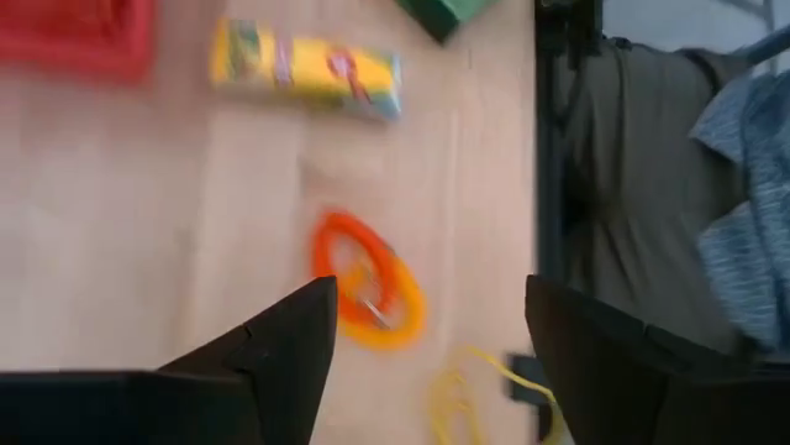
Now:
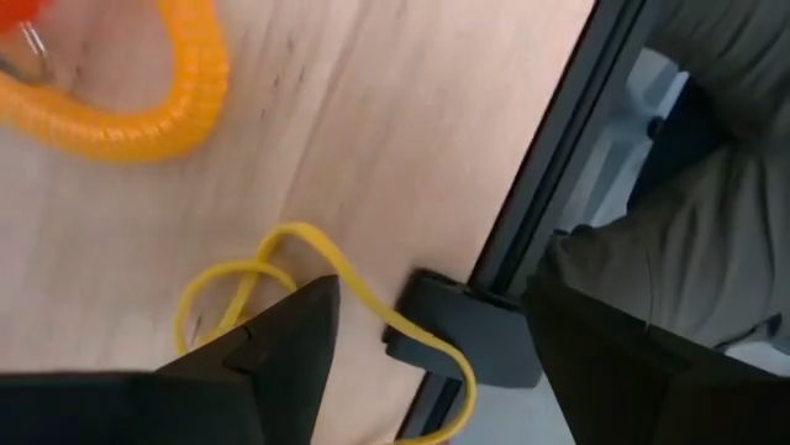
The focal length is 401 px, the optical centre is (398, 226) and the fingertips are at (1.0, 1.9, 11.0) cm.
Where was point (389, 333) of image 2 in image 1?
[511, 391]
